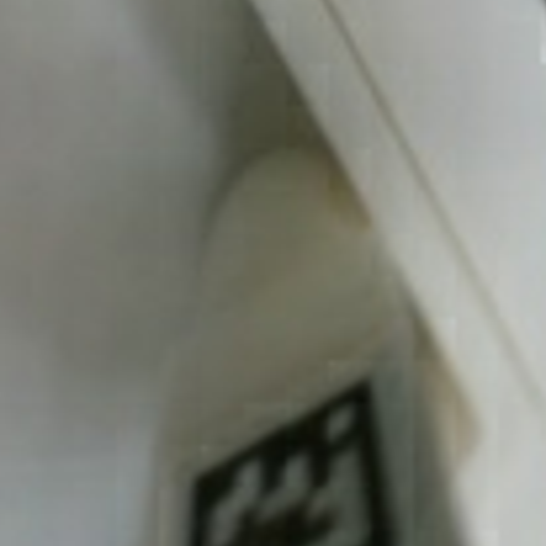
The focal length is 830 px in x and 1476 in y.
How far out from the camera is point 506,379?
12.0cm

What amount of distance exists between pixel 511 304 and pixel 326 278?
28 mm

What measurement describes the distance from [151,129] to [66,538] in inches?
1.82

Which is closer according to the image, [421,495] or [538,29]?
[421,495]

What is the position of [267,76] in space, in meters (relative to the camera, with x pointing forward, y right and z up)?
(0.137, -0.001, 0.018)

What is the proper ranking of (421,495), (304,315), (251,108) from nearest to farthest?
(421,495)
(304,315)
(251,108)

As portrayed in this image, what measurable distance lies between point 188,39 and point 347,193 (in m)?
0.031

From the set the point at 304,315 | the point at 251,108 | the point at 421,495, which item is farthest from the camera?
the point at 251,108

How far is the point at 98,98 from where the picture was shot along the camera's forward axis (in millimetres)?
136

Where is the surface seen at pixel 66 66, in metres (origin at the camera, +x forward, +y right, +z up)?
(0.135, -0.033, 0.019)

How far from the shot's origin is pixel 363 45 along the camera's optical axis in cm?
10.9

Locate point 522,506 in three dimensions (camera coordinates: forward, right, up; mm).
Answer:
(124, 37, -19)

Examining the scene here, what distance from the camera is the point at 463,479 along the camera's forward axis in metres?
0.123

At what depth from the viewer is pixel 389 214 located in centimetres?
11.4

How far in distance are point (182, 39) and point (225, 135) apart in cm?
1.1

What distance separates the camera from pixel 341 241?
11.5 cm

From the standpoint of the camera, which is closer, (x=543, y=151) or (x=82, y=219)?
(x=543, y=151)

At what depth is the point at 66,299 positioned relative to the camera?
0.143m

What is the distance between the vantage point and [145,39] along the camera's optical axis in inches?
5.31

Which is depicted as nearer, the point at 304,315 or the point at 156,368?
the point at 304,315

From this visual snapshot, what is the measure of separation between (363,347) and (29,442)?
0.081 m

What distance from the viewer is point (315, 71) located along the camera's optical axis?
0.359ft
